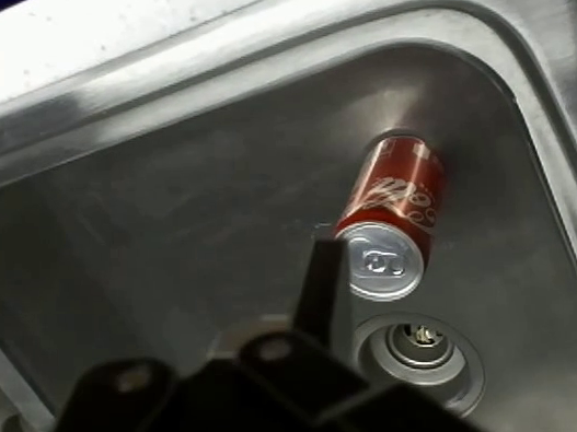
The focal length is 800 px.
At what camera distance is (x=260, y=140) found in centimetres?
54.8

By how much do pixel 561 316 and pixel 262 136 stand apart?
0.808 feet

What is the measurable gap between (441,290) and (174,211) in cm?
20.3

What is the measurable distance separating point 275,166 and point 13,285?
0.18 metres

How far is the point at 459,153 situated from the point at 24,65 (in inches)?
10.18

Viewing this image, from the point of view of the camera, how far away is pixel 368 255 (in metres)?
0.44

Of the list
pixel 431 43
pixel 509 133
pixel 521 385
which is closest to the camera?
pixel 431 43

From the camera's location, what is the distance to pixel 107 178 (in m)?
0.59

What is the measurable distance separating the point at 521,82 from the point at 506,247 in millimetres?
214

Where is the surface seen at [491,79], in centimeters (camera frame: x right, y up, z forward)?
(9.2, 6.2, 35.3)

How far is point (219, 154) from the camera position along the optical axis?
56.4cm

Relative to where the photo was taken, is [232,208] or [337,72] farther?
[232,208]

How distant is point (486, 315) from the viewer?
0.58m

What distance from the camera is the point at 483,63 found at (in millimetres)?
349

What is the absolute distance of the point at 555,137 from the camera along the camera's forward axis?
35.2 centimetres

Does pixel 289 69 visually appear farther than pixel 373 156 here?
No

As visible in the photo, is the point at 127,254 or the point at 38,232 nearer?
the point at 38,232

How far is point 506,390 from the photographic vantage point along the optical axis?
611 mm

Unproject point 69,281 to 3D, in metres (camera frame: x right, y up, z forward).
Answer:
(-0.150, -0.045, 0.595)

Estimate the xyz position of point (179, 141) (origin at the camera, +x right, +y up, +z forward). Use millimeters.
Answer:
(-73, 52, 566)

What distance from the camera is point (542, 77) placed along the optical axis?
33.6cm

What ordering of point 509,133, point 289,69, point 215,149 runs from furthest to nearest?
1. point 215,149
2. point 509,133
3. point 289,69

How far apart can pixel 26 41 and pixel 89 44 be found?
3.3 centimetres
